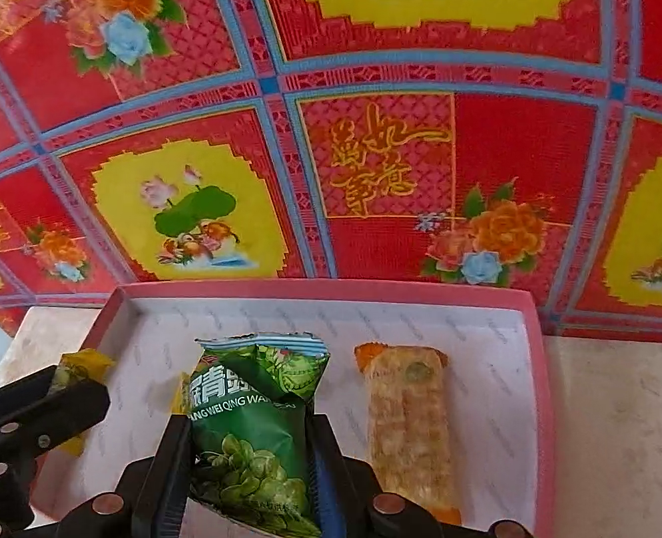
The pink shallow box at pixel x=517, y=381 or the orange cracker bar at pixel x=411, y=434, farther from camera?
=> The pink shallow box
Distance of the orange cracker bar at pixel x=411, y=434 relative to the pink shallow box at pixel x=517, y=381?
=> Approximately 7.7cm
How much farther from the camera is the spot at x=56, y=277 than the spot at x=242, y=221?
=> Approximately 6.8cm
Which one's further back, the spot at x=237, y=296 or the green pea snack bag at pixel x=258, y=441?
=> The spot at x=237, y=296
How much distance separates the camera from the spot at x=499, y=494?
=> Approximately 16.9cm
Give me the range from the camera to the spot at x=563, y=130.
=> Approximately 14.7cm
Guess how far the spot at x=419, y=102 is from the lens.
=> Approximately 15.6cm
